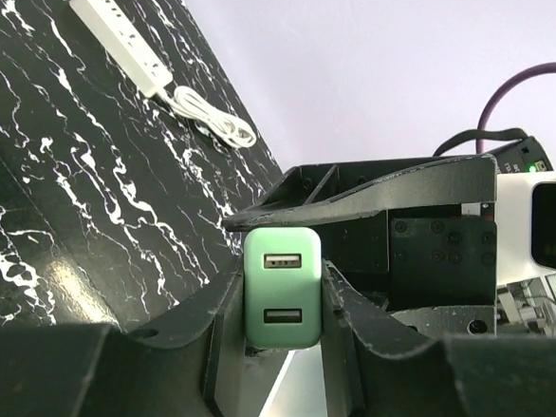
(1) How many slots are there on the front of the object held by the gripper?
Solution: There are two slots.
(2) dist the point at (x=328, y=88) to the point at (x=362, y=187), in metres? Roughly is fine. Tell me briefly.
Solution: Around 0.66 meters.
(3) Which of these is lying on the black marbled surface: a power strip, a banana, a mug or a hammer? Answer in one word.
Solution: Strip
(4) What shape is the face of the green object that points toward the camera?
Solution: It is a rectangle with rounded corners.
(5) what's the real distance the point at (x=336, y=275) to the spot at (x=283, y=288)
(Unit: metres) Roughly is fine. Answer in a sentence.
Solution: It's about 0.02 meters.
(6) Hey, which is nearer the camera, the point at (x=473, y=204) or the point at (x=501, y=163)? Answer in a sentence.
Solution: Pretty sure it's the point at (x=473, y=204).
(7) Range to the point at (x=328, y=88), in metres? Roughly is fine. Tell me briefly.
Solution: Close to 0.77 meters.
